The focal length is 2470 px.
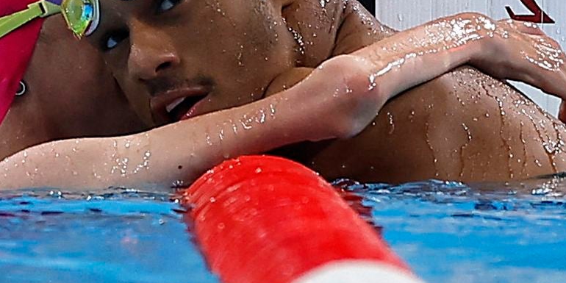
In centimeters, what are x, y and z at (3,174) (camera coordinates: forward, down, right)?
(482, 6, -55)

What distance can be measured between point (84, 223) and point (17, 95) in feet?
8.59

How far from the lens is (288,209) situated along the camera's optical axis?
2762 mm

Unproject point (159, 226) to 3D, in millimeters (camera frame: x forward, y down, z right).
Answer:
(3592, 123, -179)

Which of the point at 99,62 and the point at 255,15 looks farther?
the point at 99,62

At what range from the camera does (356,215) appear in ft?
9.45

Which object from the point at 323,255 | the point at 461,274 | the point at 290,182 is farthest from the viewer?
the point at 290,182

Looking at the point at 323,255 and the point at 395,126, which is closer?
the point at 323,255

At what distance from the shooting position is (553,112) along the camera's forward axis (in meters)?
10.7

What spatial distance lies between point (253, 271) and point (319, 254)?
0.20 meters

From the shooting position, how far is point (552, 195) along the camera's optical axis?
4.27 meters

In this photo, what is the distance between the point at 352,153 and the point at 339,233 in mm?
2439

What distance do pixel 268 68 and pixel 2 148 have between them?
1317mm

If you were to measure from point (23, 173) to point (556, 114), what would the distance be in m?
6.28

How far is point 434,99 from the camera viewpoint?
472 centimetres

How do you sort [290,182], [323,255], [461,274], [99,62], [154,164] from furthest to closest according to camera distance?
1. [99,62]
2. [154,164]
3. [290,182]
4. [461,274]
5. [323,255]

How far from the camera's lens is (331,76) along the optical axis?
176 inches

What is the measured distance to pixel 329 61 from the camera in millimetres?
4599

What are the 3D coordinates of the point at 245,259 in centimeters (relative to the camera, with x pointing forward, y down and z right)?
(254, 12, -4)

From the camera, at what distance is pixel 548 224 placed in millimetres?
3548

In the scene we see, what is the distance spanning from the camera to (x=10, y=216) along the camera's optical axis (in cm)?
385

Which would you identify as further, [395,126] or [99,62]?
[99,62]

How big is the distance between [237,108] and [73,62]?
1.48 metres
